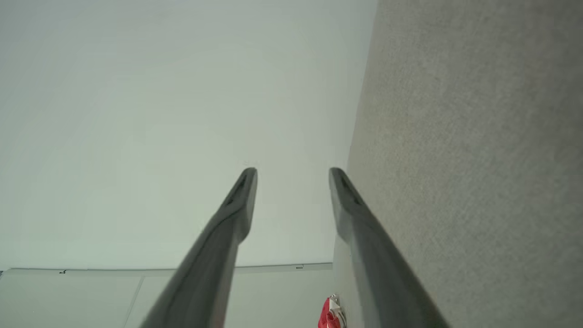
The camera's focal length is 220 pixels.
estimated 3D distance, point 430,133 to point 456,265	4.3 inches
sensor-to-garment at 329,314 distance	20.6 inches
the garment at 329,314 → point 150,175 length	27.8 inches
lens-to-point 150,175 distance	30.1 inches
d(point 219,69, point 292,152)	12.6 inches
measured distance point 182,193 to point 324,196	20.8 inches
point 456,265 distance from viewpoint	6.7 inches
